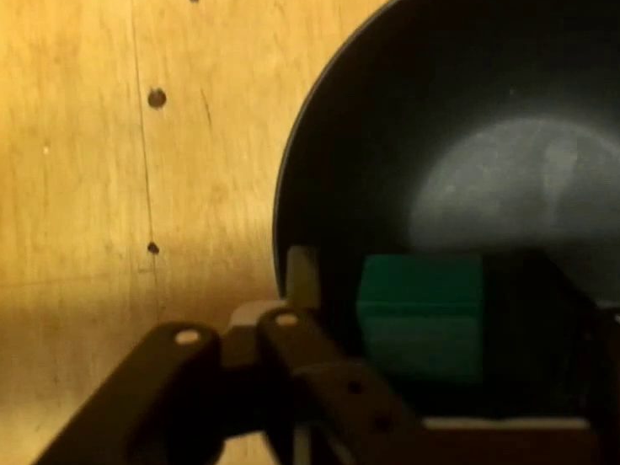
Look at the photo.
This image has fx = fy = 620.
<question>Given the point at (126, 265) and the point at (320, 212), return the one closer to the camera.</question>
<answer>the point at (320, 212)</answer>
<question>At what distance from the camera does the bowl @ (526, 51) appear?</question>
<answer>24.3 cm</answer>
<question>Which sits in front relative to the camera, the point at (547, 110) or the point at (605, 318)?</question>
<answer>the point at (605, 318)</answer>
<question>The point at (2, 85) — depth?</question>
<answer>33.6 cm</answer>
<question>depth from camera for the point at (45, 281)</question>
<answer>32.2 cm</answer>
